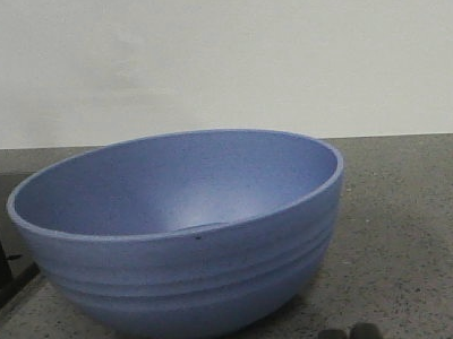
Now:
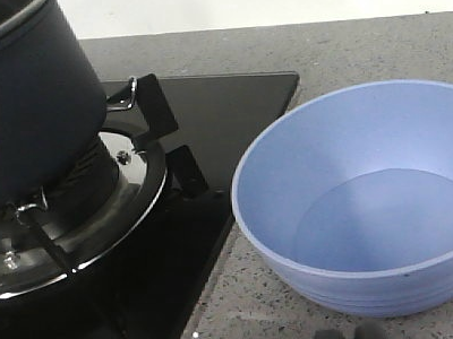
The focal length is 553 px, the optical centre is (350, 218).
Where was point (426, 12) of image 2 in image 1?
hidden
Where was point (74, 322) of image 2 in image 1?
out of view
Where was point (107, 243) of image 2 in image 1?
out of view
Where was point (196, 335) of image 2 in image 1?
out of view
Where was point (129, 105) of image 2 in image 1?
out of view
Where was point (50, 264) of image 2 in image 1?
out of view
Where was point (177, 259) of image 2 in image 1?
out of view
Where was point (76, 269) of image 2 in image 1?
out of view
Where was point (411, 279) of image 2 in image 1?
[203, 245]
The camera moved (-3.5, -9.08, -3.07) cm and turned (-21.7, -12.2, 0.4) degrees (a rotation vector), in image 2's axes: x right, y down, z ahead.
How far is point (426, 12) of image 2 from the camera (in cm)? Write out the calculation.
In image 1: hidden, so can't triangulate
Depth by eye ≈ 54.3 cm
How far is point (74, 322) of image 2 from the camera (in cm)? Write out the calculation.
In image 1: out of view, so can't triangulate
Depth by eye ≈ 32.7 cm
